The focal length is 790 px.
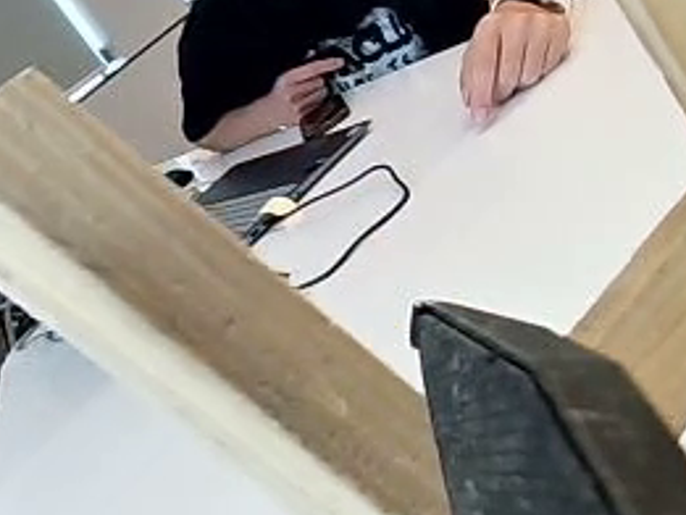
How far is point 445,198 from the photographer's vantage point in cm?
62.5

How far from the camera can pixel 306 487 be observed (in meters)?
0.123

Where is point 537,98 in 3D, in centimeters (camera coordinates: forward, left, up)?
(69.7, -15.3, 12.9)

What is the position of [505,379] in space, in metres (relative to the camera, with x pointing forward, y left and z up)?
(0.079, -0.015, -0.012)

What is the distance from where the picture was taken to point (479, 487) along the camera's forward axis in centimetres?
8.7

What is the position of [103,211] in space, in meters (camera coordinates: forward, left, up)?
(0.119, 0.037, 0.007)

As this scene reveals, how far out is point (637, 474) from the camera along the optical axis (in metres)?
0.066

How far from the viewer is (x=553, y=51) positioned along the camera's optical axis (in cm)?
73.9

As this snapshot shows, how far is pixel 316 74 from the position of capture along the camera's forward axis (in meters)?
1.065

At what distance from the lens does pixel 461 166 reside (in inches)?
26.08

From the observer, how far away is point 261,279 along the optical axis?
5.11 inches

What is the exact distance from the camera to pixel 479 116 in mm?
736
